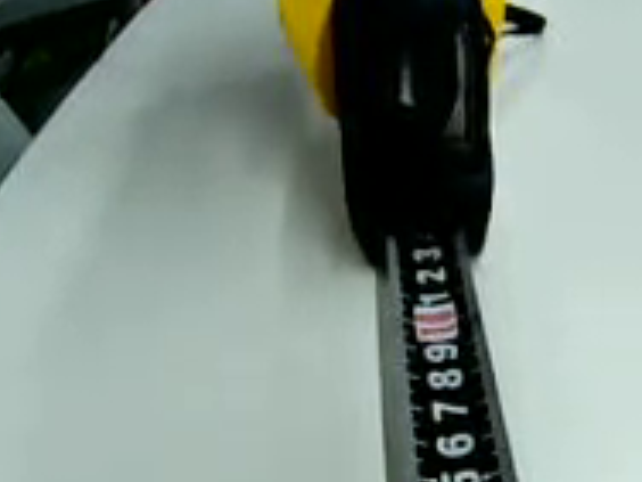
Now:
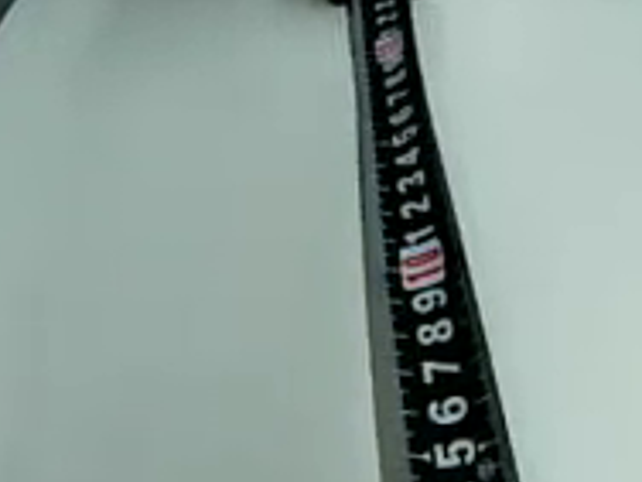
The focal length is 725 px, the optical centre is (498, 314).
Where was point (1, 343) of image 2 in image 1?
out of view
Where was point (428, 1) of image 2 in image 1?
[487, 259]
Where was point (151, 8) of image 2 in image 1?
[146, 235]
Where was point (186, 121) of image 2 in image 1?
[185, 420]
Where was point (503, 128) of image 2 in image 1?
[604, 459]
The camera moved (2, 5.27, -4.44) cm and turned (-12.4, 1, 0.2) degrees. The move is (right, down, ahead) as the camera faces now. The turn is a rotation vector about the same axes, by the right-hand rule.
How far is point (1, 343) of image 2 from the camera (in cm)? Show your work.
Match in image 1: out of view, so can't triangulate
Depth ~ 16.7 cm
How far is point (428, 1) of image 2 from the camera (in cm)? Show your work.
Match in image 1: (487, 259)
Lens distortion: too large to triangulate
Depth ~ 25.0 cm
